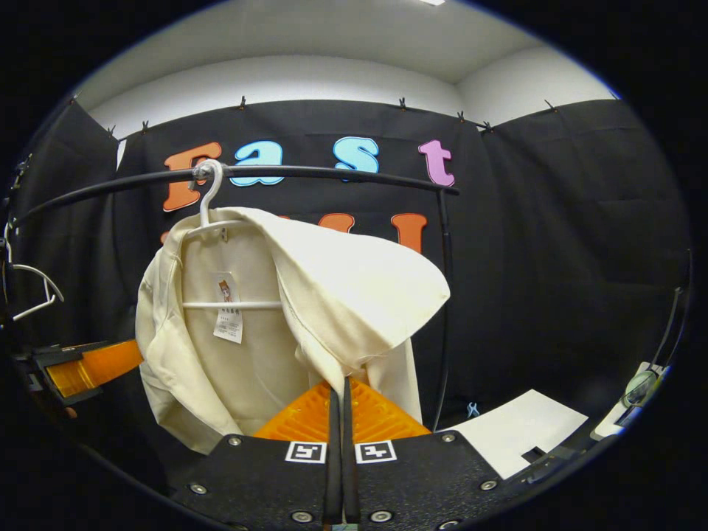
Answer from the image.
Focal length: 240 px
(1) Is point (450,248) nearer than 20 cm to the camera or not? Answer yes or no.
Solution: no
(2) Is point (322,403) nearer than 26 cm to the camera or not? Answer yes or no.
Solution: yes
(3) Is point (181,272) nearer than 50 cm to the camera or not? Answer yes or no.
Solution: yes
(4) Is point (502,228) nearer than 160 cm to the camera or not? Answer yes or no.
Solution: yes
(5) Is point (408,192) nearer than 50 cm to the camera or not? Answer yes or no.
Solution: no
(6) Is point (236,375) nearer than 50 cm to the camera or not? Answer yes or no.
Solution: yes
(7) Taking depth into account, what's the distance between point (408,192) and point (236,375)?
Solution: 95.6 cm
